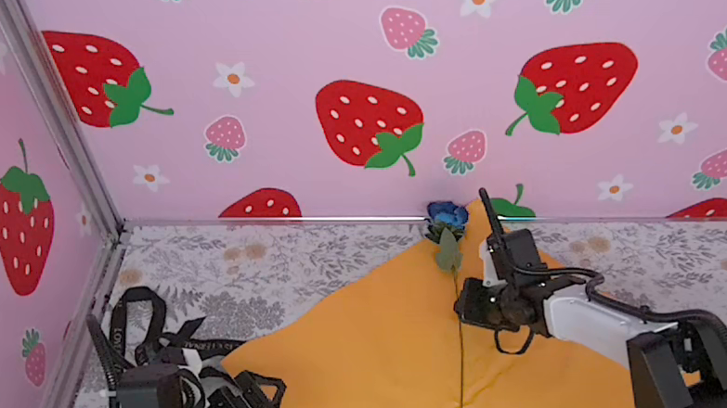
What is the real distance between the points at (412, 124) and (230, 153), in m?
0.319
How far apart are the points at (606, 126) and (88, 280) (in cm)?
94.3
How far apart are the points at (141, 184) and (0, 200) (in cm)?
29.0
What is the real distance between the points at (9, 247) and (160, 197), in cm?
31.6
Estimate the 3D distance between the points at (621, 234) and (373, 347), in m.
0.509
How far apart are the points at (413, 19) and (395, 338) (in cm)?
48.2
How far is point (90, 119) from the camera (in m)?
1.107
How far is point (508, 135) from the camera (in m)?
1.147
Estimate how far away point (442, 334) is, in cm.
108.7
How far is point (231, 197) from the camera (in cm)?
123.8
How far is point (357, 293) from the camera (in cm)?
114.8
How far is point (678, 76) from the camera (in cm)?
106.6
